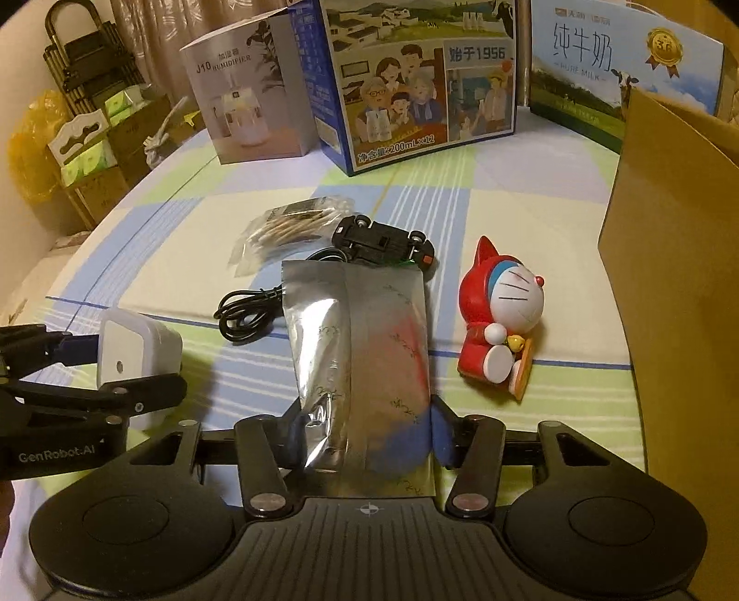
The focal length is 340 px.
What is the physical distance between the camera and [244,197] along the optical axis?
1.097 ft

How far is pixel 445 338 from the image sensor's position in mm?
193

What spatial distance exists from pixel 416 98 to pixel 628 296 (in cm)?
25.8

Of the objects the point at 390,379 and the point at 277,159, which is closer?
the point at 390,379

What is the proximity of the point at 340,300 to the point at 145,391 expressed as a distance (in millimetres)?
105

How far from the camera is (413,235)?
230 millimetres

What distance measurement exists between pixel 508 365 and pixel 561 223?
0.541 feet

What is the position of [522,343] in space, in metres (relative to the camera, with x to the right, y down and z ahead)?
(0.073, 0.011, 0.153)

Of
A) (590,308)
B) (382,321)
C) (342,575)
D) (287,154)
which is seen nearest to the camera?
(342,575)

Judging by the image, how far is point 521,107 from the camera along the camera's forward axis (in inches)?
16.64

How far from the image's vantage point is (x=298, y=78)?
0.998 ft

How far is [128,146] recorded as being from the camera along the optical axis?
2.707 ft

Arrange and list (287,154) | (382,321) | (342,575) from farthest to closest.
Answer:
(287,154)
(382,321)
(342,575)

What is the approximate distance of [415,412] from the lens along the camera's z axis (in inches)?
4.90

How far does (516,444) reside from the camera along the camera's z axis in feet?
0.279

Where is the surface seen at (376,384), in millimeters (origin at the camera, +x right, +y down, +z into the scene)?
(3, 24, 126)

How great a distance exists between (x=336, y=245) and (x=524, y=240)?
0.454 feet

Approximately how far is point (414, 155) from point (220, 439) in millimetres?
334

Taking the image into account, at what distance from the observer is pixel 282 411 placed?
0.588ft

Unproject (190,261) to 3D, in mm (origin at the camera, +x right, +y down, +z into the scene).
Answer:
(-160, -53, 280)

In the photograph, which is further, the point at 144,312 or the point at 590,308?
the point at 144,312

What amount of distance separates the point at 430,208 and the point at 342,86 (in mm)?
136

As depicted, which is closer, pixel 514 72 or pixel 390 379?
pixel 390 379
